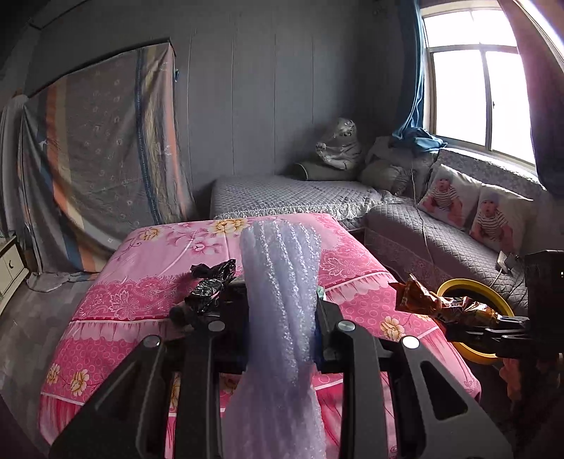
Figure out the depth difference between the spot at pixel [266, 139] and the closer spot at pixel [388, 246]
I need it in inches. Answer: 31
Figure out the depth difference between the spot at pixel [412, 65] and the closer spot at pixel [373, 293]
I need it in inches. Answer: 36
Figure out the depth difference between the spot at pixel [103, 150] and the closer spot at pixel [121, 294]
I need it in inches. Answer: 27
What depth would a depth sensor at the camera report for the spot at pixel [255, 358], in inches? Answer: 3
Compute the norm of the vector from the spot at pixel [412, 65] to the spot at pixel [266, 139]. I need it in inches. Answer: 65
Now find how far the spot at pixel [103, 150] is from the spot at pixel [373, 293]. I need it in inches. Answer: 66
What's the straight distance from the spot at pixel [388, 246] over to the spot at pixel [255, 358], in inches? Answer: 49
